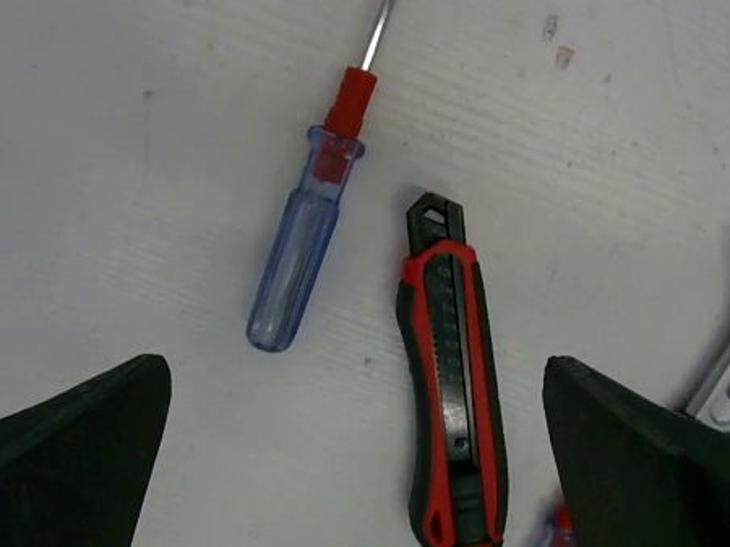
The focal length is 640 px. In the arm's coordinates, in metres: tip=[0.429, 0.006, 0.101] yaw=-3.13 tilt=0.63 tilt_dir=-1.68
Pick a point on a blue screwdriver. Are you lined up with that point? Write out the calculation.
Blue screwdriver: pixel (297, 258)
Spot straight below the gripper: (343, 280)
Error right in the image ≈ -0.017 m
Error up in the image ≈ 0.011 m
Image right, in the arm's axes = (cos(yaw), sin(yaw)) = (cos(-3.13), sin(-3.13)) = (-1.000, -0.012)
Image up, in the arm's axes = (-sin(yaw), cos(yaw)) = (0.012, -1.000)
Move = error right × image right + error up × image up = -0.017 × (-1.000, -0.012) + 0.011 × (0.012, -1.000) = (0.017, -0.011) m
Target = tip + move = (0.429, 0.006) + (0.017, -0.011) = (0.446, -0.005) m
Distance to move = √(0.017² + (-0.011)²) = 0.02025 m
Lined up (within 0.02 m)? 0.02025 ≥ 0.02, so no
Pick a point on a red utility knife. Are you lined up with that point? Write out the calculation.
Red utility knife: pixel (453, 390)
Spot straight below the gripper: (343, 280)
Error right in the image ≈ 0.039 m
Error up in the image ≈ -0.039 m
Image right, in the arm's axes = (cos(yaw), sin(yaw)) = (cos(-3.13), sin(-3.13)) = (-1.000, -0.012)
Image up, in the arm's axes = (-sin(yaw), cos(yaw)) = (0.012, -1.000)
Move = error right × image right + error up × image up = 0.039 × (-1.000, -0.012) + (-0.039) × (0.012, -1.000) = (-0.039, 0.039) m
Target = tip + move = (0.429, 0.006) + (-0.039, 0.039) = (0.390, 0.045) m
Distance to move = √((-0.039)² + 0.039²) = 0.055 m
Lined up (within 0.02 m)? 0.055 ≥ 0.02, so no
